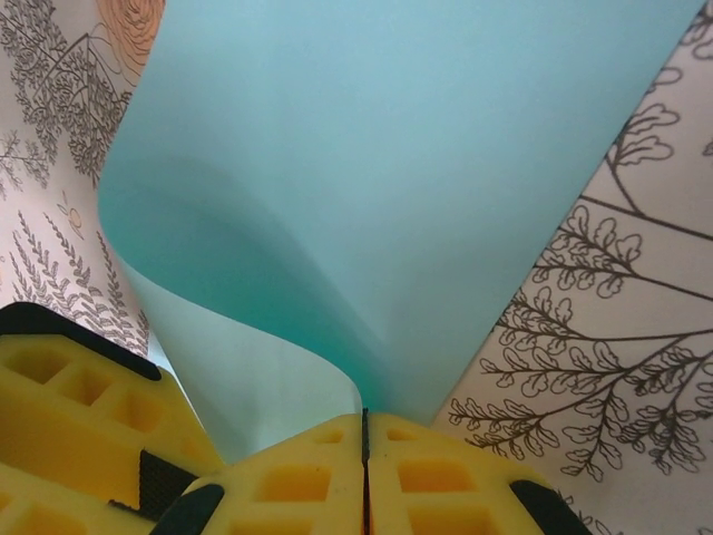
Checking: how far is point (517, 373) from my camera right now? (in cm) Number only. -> 7.5
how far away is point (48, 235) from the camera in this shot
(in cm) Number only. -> 18.0
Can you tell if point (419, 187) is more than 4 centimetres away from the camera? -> yes
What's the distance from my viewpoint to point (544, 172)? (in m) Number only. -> 0.063
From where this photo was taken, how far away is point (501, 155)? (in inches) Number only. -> 2.6
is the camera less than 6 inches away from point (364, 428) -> yes
